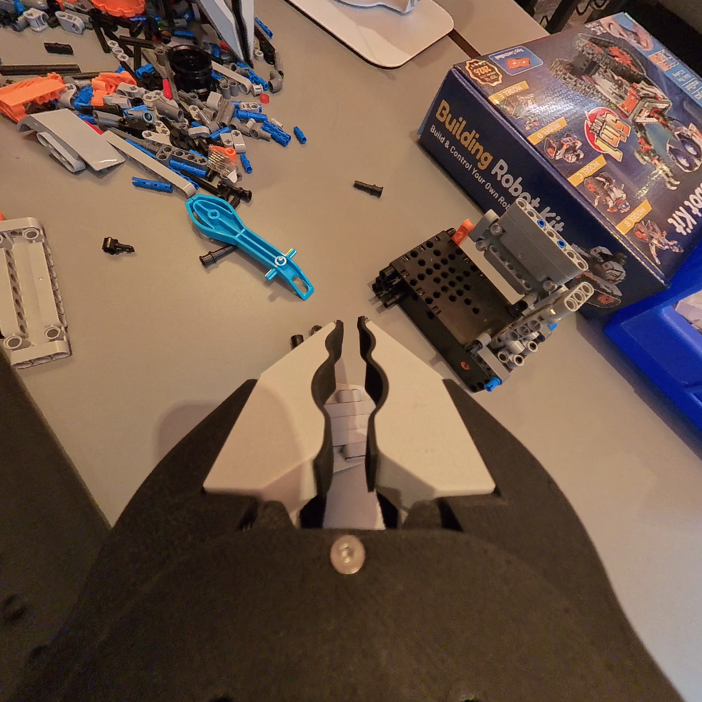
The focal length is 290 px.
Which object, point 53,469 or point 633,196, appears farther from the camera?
point 633,196

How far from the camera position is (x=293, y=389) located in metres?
0.090

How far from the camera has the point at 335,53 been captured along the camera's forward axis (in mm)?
293

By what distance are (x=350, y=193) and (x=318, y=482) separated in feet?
0.762

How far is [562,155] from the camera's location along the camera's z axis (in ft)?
0.711

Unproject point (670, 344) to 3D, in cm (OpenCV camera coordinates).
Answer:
(22.0, -0.5, 20.3)

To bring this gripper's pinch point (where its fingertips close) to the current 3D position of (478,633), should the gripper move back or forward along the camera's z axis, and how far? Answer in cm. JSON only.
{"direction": "back", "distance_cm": 11.1}

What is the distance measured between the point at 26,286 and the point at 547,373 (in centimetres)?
34.1

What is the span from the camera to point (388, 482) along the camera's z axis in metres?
0.072

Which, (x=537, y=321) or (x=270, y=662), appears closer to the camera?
(x=270, y=662)

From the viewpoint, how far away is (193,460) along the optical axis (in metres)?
0.069

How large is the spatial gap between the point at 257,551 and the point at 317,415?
3.6cm

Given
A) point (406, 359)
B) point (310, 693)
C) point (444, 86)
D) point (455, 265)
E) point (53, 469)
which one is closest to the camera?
point (310, 693)

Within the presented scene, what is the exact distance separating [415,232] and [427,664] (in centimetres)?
25.0

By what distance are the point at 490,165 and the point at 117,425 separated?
0.312 meters

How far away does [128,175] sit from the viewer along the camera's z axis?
203mm

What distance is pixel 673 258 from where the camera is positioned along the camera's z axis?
8.13 inches

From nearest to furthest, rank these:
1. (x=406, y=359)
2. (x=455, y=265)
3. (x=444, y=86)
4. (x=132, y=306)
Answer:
(x=406, y=359) < (x=132, y=306) < (x=455, y=265) < (x=444, y=86)

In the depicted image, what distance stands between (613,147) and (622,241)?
94 mm

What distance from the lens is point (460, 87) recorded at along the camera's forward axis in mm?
222

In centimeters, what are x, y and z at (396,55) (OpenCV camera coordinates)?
(4.8, -30.9, 30.9)

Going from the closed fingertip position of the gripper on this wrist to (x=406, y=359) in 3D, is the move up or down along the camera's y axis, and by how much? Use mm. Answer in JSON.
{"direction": "down", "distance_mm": 18}

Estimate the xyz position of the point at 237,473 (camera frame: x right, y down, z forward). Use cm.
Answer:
(-2.5, 2.8, 6.6)

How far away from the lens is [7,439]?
0.131 m

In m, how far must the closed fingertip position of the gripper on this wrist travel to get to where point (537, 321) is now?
0.098

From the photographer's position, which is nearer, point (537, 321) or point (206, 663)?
point (206, 663)

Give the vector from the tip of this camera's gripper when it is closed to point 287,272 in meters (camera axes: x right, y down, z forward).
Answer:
(-0.042, -0.037, 0.041)
